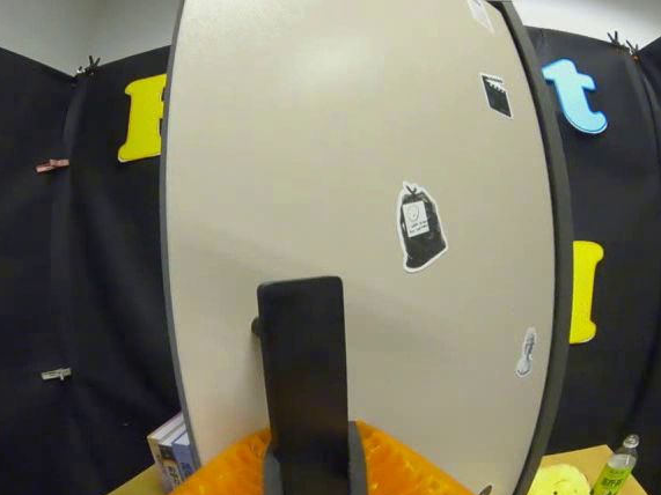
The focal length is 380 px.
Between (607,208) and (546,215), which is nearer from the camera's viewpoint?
(546,215)

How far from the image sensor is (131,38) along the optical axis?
0.990 metres

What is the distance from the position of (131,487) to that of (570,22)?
1954 millimetres

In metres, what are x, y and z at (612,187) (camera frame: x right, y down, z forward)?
(0.787, -0.201, 0.834)

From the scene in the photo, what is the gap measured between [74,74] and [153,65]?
1.230ft

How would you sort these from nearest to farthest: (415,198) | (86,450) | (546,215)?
(415,198), (546,215), (86,450)

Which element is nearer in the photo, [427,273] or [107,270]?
[427,273]

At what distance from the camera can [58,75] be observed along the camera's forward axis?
2.867 ft

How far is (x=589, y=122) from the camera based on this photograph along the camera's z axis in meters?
0.831

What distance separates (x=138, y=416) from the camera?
0.841 metres

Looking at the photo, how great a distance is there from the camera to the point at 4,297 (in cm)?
70.9

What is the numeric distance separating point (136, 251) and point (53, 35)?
3.333 ft

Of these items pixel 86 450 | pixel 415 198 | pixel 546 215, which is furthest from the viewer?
pixel 86 450

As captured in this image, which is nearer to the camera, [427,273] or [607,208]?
[427,273]

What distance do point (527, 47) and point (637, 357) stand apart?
3.480 feet

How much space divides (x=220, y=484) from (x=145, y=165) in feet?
3.145

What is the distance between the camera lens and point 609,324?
2.753 ft

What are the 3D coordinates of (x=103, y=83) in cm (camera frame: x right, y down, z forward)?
(-68.8, -59.0, 91.4)

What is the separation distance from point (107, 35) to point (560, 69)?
1528 millimetres

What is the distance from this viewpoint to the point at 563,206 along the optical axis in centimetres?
33.6

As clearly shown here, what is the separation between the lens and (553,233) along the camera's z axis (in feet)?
1.122

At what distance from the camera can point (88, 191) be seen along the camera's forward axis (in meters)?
0.891

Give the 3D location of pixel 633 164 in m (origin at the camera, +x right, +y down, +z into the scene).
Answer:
(0.883, -0.290, 0.820)
